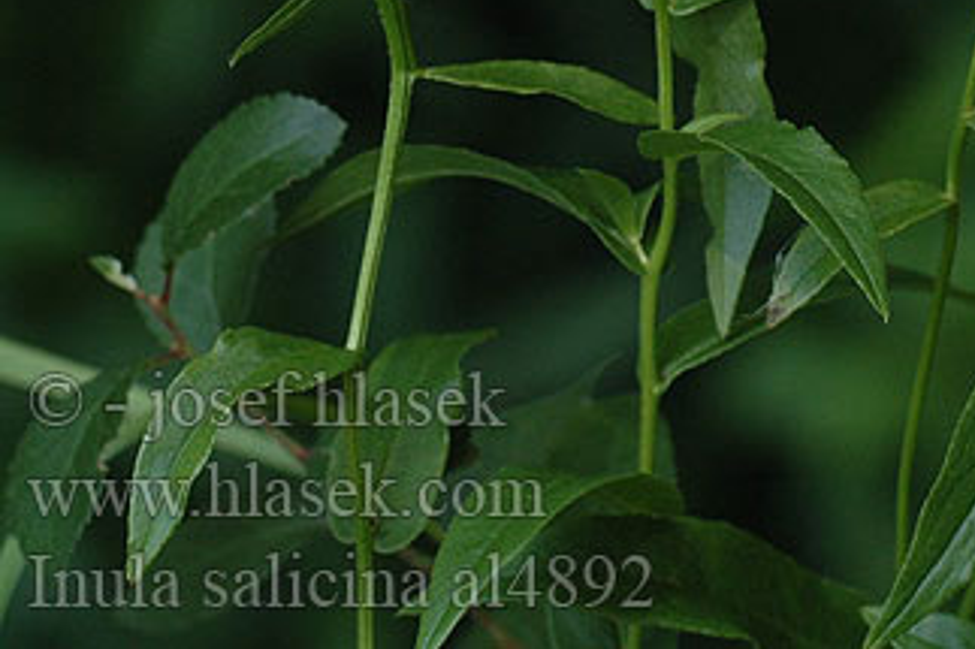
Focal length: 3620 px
What's the z-distance of the green leaf seen at [457, 161] from the camera? Answer: 0.301 m.
